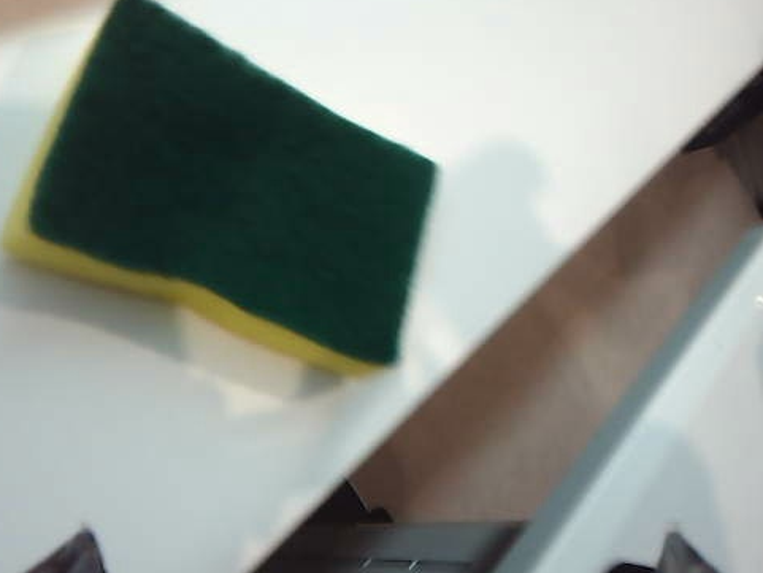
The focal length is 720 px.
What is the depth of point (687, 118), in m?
0.392
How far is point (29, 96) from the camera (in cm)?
18.9
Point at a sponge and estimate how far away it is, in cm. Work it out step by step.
Location: (221, 191)
Edges: (56, 113), (407, 306)
Span in pixels = √((407 − 56)² + (306 − 113)²) = 401 px
Real span ≈ 10.1 cm
Distance = focal length × real span / span in pixels = 720 × 10.1 / 401 = 18.1 cm
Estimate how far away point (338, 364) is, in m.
0.209
